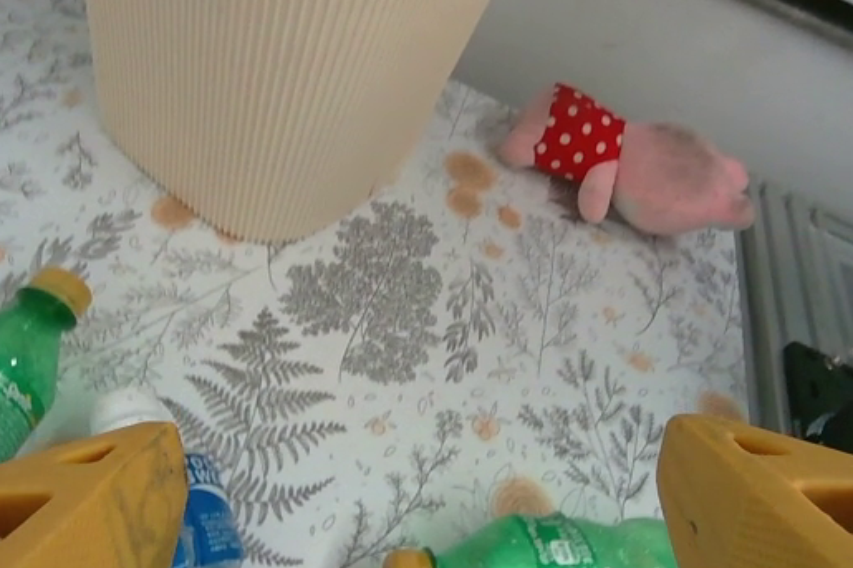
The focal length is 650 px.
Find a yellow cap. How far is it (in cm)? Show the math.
Position in the image: (57, 282)
Edges: (38, 271), (90, 304)
Size in the image = √((90 - 38)² + (304 - 271)²) = 62 px
Real size ≈ 2.9 cm
Distance from the camera = focal length × real size / size in the image = 650 × 2.9 / 62 = 30.4 cm
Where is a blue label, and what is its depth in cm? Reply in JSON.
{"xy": [207, 514], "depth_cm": 25.7}
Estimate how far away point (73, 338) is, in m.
0.35
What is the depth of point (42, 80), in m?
0.47
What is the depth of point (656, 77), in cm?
71.6
